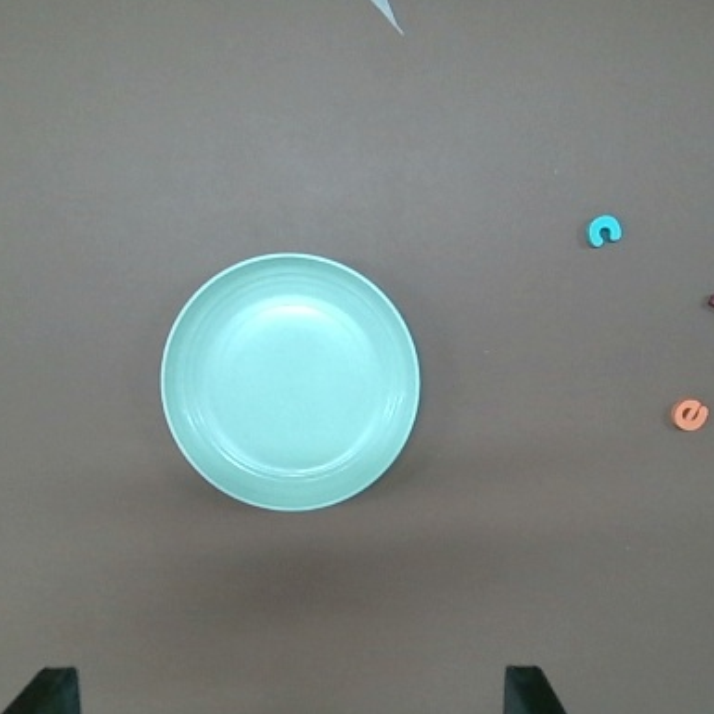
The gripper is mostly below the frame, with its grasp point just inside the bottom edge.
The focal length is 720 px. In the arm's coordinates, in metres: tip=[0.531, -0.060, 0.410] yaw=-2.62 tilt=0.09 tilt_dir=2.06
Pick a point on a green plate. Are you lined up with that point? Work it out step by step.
Green plate: at (290, 369)
Going straight down, the gripper lands at: (328, 398)
Offset right in the picture ≈ -0.030 m
Offset up in the picture ≈ 0.023 m
Picture right, in the arm's axes = (cos(yaw), sin(yaw)) = (cos(-2.62), sin(-2.62)) = (-0.867, -0.498)
Picture up, in the arm's axes = (-sin(yaw), cos(yaw)) = (0.498, -0.867)
Move = offset right · picture right + offset up · picture up = -0.030 · (-0.867, -0.498) + 0.023 · (0.498, -0.867) = (0.037, -0.005) m
New position = tip + move = (0.531, -0.060) + (0.037, -0.005) = (0.568, -0.065) m
Distance to move = √(0.037² + (-0.005)²) = 0.037 m
Lined up (within 0.02 m)? 0.037 ≥ 0.02, so no
